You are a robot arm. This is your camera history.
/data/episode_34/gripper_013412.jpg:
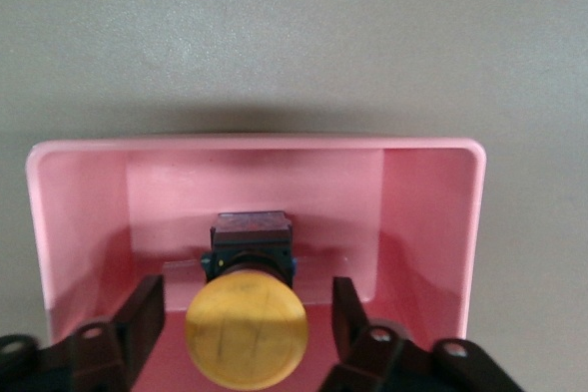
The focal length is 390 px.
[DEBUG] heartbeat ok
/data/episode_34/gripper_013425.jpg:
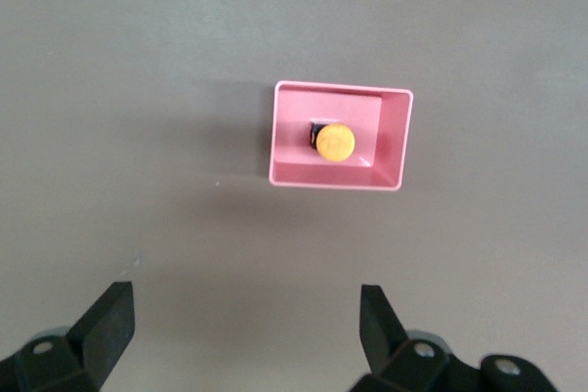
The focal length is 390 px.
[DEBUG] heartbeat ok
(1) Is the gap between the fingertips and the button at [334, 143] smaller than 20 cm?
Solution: No.
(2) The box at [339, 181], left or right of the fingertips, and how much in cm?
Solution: 8.3 cm right.
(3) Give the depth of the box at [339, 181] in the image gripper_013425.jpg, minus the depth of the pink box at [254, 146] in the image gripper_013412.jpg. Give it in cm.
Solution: 29.9 cm.
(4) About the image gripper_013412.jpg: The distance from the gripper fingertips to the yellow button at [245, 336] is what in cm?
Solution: 4.7 cm.
